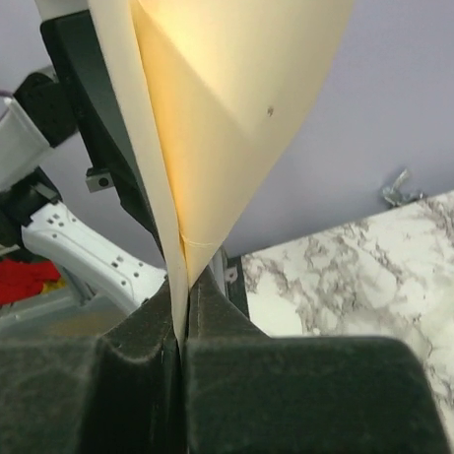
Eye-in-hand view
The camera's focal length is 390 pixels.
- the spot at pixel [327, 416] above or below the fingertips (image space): Below
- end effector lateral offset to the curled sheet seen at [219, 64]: Right 8 millimetres
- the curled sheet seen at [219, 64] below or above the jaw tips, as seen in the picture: Above
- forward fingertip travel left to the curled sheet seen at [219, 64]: 7 millimetres
